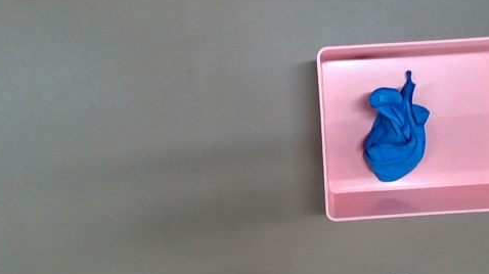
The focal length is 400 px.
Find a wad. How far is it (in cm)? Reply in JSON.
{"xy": [395, 133], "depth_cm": 58.8}
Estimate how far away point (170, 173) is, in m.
0.655
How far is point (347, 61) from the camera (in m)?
0.621
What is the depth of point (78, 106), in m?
0.639
